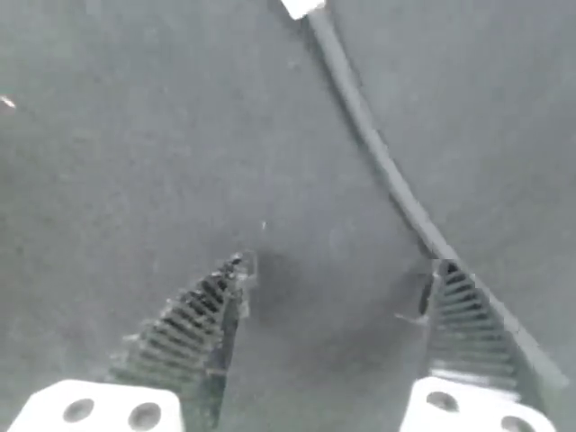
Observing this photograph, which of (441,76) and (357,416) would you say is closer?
(441,76)

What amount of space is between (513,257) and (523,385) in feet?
0.223

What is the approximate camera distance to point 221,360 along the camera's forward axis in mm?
101

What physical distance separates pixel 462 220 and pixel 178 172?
9.1 cm

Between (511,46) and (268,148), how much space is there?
0.074 metres

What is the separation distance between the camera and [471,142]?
12.4 cm

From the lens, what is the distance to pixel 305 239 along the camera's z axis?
0.131 meters

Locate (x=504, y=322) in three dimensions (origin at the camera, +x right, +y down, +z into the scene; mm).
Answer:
(48, 25, 95)

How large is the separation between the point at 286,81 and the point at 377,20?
29mm

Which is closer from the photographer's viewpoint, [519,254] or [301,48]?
[301,48]

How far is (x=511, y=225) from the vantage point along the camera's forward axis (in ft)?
0.443

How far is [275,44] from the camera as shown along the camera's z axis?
110 millimetres

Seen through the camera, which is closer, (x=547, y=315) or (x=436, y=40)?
(x=436, y=40)

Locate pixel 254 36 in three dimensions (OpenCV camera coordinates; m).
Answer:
(-0.011, -0.048, 0.109)

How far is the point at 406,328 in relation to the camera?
147mm

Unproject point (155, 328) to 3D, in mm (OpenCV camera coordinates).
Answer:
(-33, 26, 94)

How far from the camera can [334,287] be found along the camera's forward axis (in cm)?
13.8

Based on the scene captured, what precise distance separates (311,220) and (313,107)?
0.035m

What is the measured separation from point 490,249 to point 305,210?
0.065 m

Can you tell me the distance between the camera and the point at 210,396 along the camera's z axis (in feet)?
0.305

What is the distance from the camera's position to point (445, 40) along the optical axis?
0.372 feet
